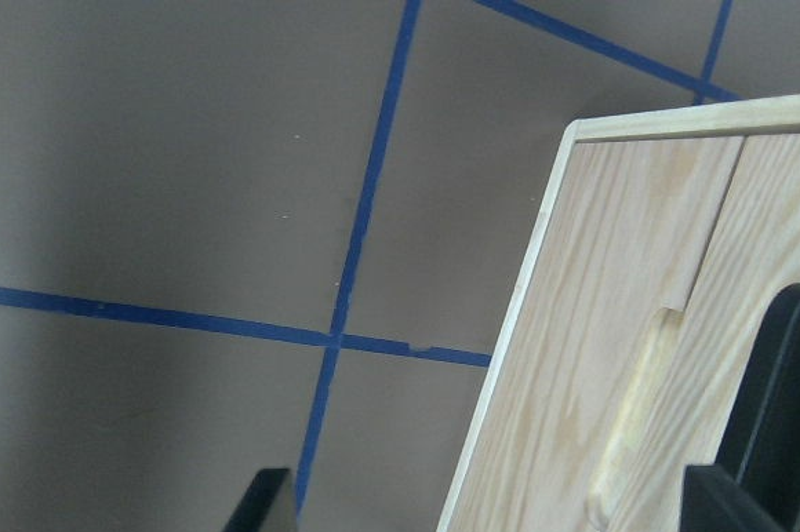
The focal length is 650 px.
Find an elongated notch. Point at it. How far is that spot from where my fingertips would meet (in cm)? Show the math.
Where the fingertips would meet: at (486, 485), depth: about 15.9 cm
Elongated notch: at (654, 354), depth: about 33.6 cm
Forward = object depth - fingertip depth = 33.6 - 15.9 = 17.7 cm
Right of the fingertips: about 10.0 cm
Down from the fingertips: about -2.5 cm
Total distance = sqrt(forward^2 + right^2 + down^2) = sqrt(17.7^2 + 10.0^2 + (-2.5)^2) = 20.5 cm
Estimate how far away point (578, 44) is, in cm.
44.3
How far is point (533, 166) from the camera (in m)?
0.452
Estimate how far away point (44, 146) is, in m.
0.340
